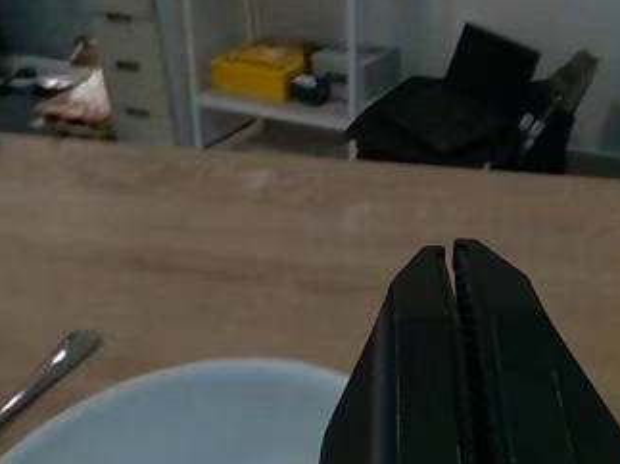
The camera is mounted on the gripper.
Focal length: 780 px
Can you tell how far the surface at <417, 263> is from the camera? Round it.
4 inches
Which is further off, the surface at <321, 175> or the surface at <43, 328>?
the surface at <321, 175>
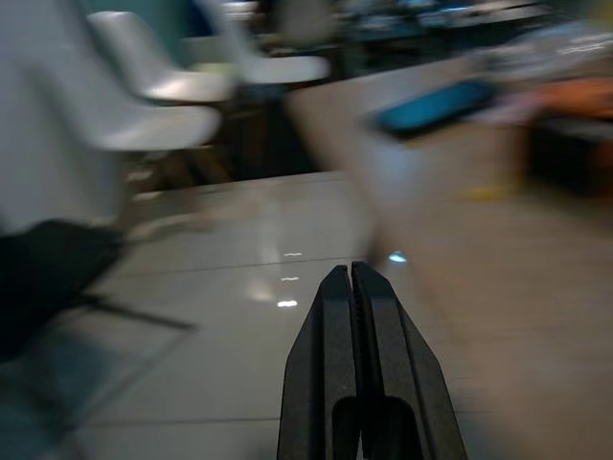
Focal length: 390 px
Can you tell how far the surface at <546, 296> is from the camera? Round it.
9 inches
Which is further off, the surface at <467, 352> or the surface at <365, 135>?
the surface at <365, 135>
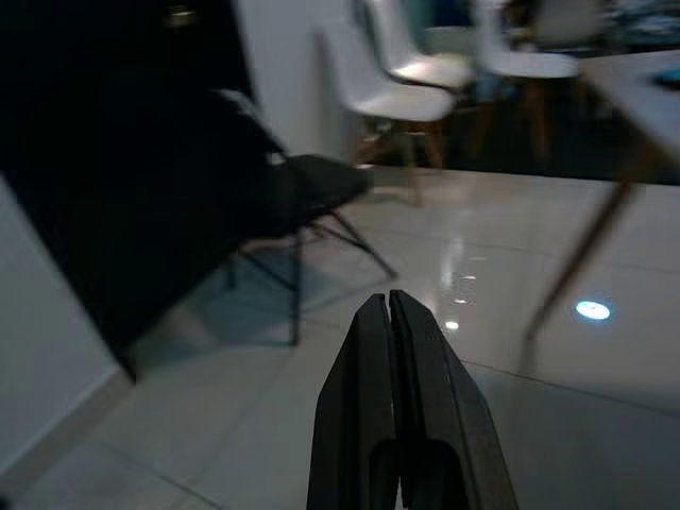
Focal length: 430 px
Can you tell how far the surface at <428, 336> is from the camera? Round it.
3 inches
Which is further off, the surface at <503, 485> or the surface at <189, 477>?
the surface at <189, 477>
